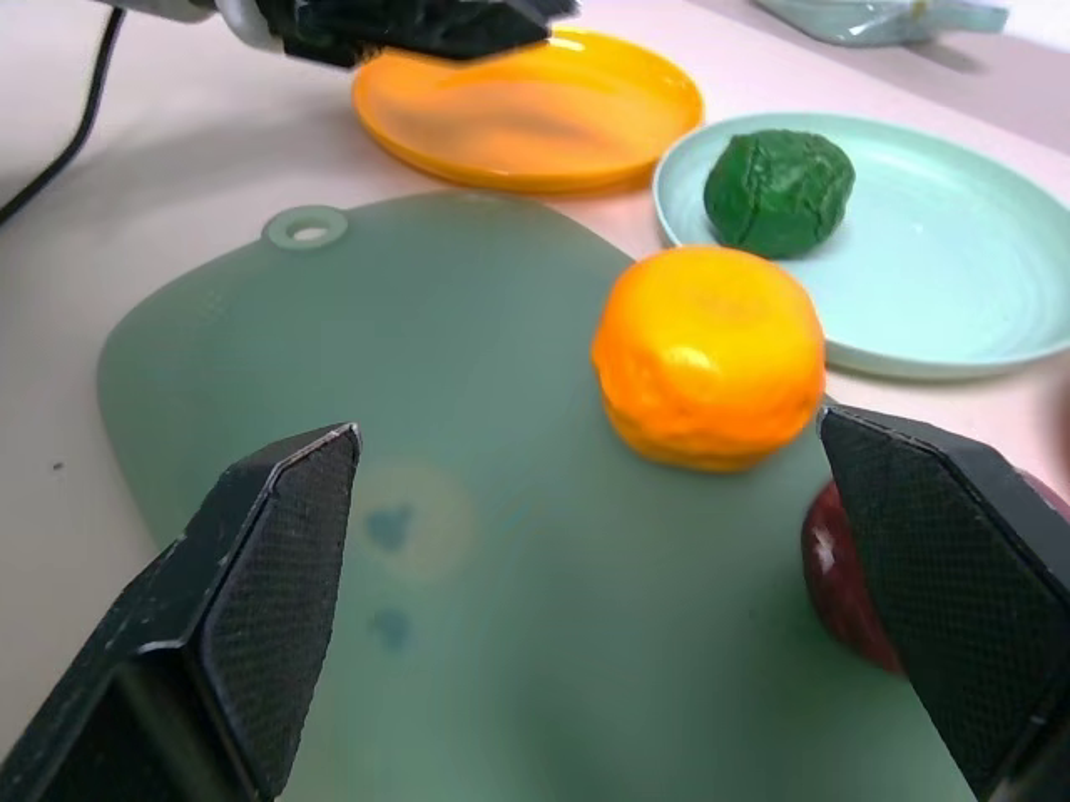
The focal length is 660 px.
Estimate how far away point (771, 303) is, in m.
0.194
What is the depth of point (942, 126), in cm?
41.1
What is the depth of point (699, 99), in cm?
38.3
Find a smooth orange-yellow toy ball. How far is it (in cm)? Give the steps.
Position in the image: (708, 351)
Edge pixels: (592, 349), (823, 368)
Apparent size = √((823 − 592)² + (368 − 349)²) = 232 px
Actual size ≈ 6.8 cm
Depth = focal length × actual size ÷ apparent size = 660 × 6.8 ÷ 232 = 19.3 cm
